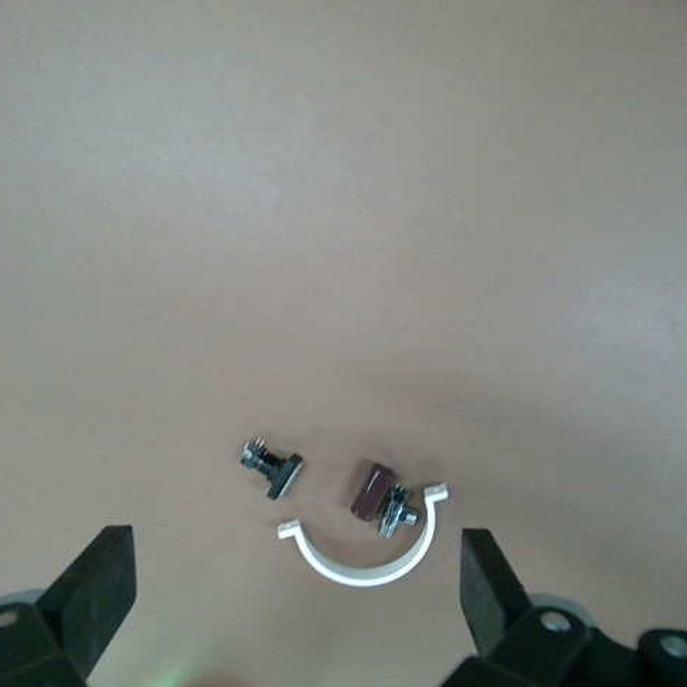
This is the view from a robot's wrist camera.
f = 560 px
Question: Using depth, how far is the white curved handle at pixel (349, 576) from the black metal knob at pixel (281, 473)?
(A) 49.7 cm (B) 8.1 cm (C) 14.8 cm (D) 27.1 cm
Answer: C

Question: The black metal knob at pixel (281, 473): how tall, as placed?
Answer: 2.4 cm

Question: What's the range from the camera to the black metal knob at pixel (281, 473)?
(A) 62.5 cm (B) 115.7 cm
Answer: A

